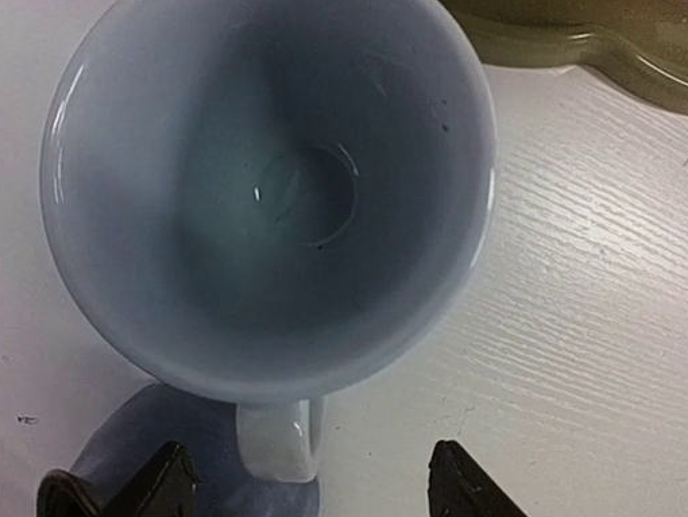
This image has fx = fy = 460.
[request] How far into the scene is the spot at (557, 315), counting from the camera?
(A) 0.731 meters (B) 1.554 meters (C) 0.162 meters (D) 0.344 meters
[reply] C
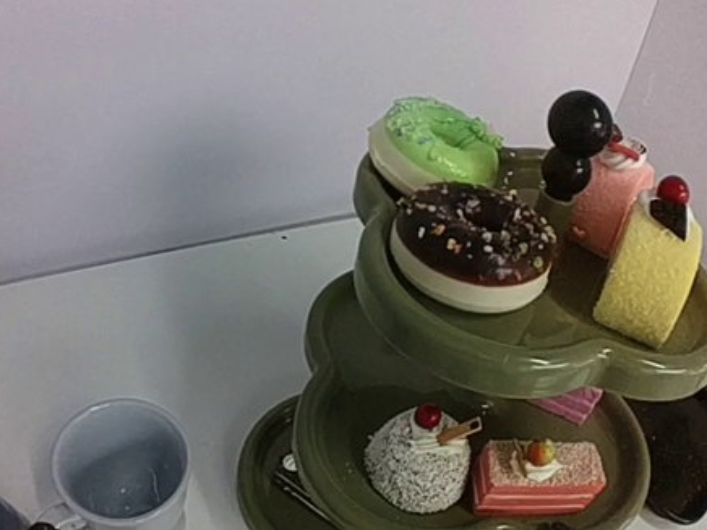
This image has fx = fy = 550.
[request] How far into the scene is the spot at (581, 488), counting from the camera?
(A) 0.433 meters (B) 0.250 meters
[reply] B
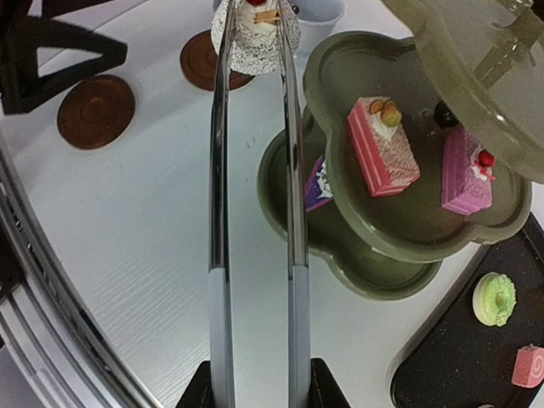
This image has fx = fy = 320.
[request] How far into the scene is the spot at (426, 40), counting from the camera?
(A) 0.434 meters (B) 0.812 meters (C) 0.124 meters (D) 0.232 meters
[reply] C
